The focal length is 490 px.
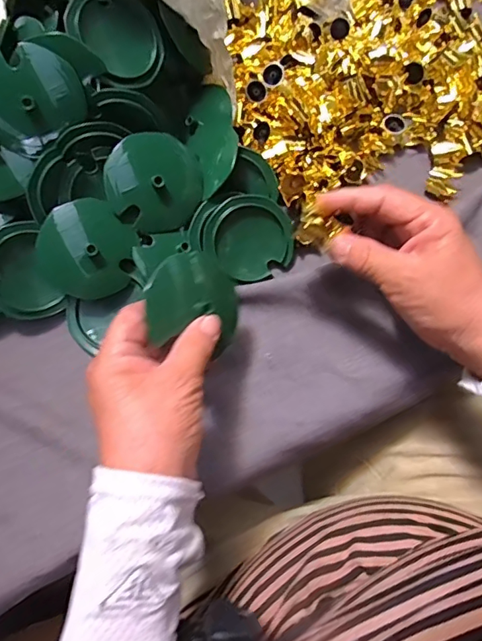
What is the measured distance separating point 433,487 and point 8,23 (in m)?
0.518

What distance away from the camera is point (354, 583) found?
340mm

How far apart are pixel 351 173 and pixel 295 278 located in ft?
0.405

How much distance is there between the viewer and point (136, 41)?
0.376m

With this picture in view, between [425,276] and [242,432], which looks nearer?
[425,276]

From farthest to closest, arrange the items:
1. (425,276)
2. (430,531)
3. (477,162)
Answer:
(477,162) → (430,531) → (425,276)

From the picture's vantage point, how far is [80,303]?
0.395 metres

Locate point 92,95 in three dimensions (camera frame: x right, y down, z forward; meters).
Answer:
(-0.113, -0.172, 0.363)

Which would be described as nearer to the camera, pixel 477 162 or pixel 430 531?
pixel 430 531

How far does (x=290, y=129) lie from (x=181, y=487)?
321mm

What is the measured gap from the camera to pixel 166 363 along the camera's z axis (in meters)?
0.293

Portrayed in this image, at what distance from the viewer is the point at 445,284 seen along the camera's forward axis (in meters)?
0.306

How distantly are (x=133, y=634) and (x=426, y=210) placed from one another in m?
0.291

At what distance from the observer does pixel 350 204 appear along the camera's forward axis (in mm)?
325

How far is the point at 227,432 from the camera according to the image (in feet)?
1.241

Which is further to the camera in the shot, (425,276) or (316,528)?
(316,528)

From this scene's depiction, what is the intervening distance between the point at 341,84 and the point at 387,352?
24.0cm

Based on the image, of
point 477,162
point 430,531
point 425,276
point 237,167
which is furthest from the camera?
point 477,162

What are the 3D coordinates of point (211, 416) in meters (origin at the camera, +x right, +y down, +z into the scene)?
(-0.023, 0.074, 0.382)

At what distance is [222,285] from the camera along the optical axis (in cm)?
36.7

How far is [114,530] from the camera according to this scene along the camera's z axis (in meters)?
0.254

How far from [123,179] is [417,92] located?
0.293 m

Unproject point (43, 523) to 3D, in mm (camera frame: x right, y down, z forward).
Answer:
(-145, 149, 362)
